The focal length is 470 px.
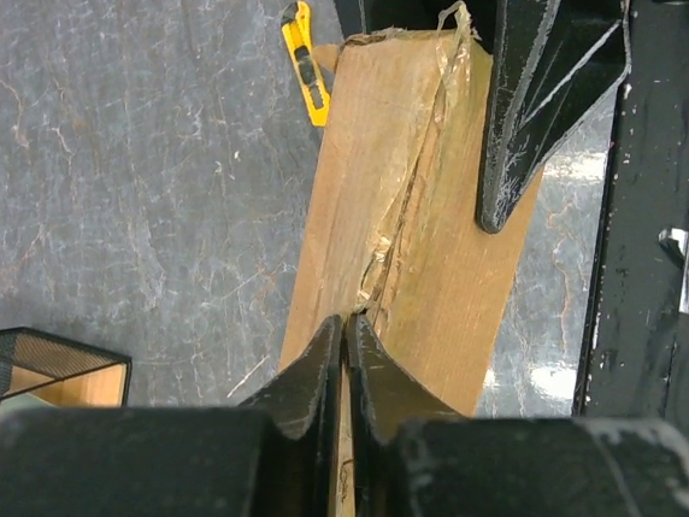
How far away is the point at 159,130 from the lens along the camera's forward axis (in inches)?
20.52

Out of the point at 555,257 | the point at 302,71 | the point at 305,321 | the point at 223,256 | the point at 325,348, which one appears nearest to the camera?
the point at 325,348

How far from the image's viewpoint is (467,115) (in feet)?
0.483

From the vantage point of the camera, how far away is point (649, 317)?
38.7 cm

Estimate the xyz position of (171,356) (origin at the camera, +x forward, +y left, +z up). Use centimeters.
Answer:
(51.8, 19.0, -10.7)

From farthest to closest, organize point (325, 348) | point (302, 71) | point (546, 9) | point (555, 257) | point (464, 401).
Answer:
point (302, 71), point (555, 257), point (464, 401), point (546, 9), point (325, 348)

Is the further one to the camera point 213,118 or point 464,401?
point 213,118

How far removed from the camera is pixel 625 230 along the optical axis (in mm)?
392

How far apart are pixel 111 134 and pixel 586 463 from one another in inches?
23.65

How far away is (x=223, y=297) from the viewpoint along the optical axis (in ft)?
1.640

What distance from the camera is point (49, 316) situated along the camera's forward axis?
56.5 centimetres

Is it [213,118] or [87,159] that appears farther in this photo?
[87,159]

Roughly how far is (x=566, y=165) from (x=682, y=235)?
107 mm

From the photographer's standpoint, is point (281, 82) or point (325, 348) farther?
point (281, 82)

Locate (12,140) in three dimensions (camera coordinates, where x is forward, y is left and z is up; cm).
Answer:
(58.0, 40.7, 14.5)

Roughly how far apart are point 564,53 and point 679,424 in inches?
14.26

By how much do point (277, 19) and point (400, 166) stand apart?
0.417 metres

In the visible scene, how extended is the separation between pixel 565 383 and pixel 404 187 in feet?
1.144

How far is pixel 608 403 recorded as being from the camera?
0.396 meters

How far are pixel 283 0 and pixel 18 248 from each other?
431mm

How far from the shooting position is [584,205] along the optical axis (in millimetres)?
403

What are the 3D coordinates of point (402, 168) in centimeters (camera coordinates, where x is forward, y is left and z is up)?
(13.5, -1.7, 2.6)

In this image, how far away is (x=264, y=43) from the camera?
48.6cm
